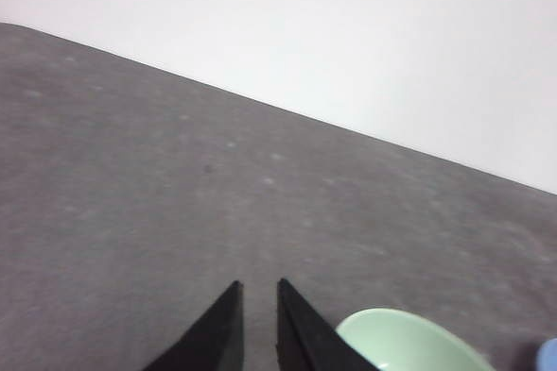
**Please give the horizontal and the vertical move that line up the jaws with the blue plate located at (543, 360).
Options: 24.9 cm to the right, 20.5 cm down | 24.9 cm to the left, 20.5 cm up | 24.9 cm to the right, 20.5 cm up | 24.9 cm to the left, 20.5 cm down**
24.9 cm to the right, 20.5 cm down

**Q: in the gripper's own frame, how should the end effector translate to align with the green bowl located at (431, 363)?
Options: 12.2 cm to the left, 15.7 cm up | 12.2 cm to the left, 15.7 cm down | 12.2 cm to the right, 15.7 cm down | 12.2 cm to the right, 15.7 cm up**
12.2 cm to the right, 15.7 cm down

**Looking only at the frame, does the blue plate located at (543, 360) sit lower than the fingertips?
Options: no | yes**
yes

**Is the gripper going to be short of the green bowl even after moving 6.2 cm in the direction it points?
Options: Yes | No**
Yes

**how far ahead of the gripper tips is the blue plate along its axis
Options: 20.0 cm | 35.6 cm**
20.0 cm

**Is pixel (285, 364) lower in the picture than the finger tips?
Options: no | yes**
yes

